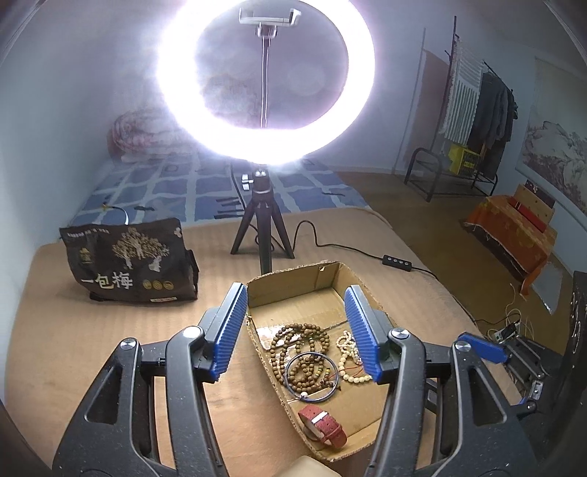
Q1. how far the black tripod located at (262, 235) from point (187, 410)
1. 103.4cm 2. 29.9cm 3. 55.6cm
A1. 2.

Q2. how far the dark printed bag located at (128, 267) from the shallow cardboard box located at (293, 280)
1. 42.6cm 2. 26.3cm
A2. 2.

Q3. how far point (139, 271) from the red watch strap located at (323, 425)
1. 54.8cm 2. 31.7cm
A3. 2.

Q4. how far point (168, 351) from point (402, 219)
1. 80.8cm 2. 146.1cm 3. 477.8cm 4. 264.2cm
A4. 2.

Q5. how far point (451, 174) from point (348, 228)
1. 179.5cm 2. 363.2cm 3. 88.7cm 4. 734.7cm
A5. 1.

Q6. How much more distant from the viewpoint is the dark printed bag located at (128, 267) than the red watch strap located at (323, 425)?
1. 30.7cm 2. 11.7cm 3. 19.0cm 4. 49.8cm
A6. 2.

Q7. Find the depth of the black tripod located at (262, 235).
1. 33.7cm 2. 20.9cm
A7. 1.

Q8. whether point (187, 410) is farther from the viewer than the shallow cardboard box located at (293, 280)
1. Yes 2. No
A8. 2.

